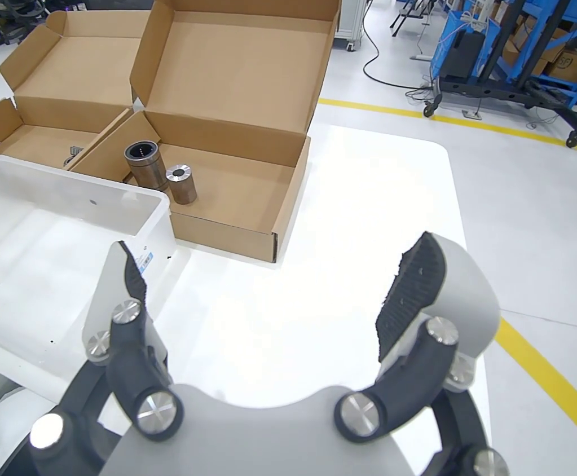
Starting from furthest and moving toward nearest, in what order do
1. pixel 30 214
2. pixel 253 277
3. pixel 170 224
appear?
pixel 30 214 > pixel 253 277 > pixel 170 224

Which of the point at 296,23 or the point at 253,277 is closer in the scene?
the point at 253,277

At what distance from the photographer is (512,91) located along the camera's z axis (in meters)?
1.769

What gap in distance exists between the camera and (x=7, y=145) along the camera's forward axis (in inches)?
19.14

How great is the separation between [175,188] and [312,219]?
212 millimetres

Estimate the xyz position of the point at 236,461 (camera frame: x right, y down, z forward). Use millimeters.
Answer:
(-10, 44, 52)

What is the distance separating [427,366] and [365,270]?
307 mm

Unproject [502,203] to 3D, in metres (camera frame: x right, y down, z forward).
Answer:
(1.024, -0.165, 1.296)

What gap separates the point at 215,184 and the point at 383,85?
2.099 meters

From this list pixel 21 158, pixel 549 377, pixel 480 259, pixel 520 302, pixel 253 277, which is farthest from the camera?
pixel 480 259

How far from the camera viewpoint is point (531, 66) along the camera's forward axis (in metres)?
1.700

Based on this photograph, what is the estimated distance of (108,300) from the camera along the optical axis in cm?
8.3

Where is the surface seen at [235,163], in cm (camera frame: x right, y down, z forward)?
(-9.9, -13.5, 47.9)

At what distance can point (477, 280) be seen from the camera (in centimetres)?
8.1

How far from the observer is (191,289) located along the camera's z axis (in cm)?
34.0

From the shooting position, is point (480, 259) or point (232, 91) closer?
point (232, 91)

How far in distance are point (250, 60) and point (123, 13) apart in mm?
378

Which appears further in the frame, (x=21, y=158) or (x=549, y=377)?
(x=549, y=377)

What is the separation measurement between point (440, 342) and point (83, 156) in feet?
1.648

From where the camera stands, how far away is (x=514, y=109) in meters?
1.892

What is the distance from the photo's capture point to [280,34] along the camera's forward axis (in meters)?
0.439

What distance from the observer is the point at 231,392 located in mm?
273
